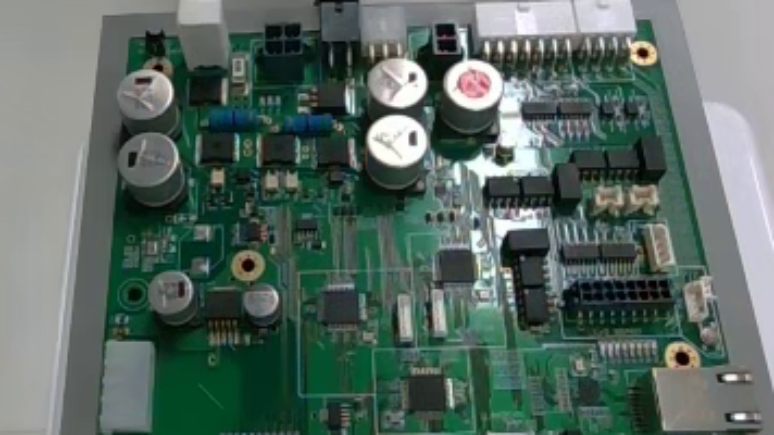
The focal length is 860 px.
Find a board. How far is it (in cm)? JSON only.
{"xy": [492, 349], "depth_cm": 23.4}
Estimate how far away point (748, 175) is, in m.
0.299
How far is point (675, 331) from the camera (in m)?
0.233
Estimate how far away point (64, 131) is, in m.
0.453
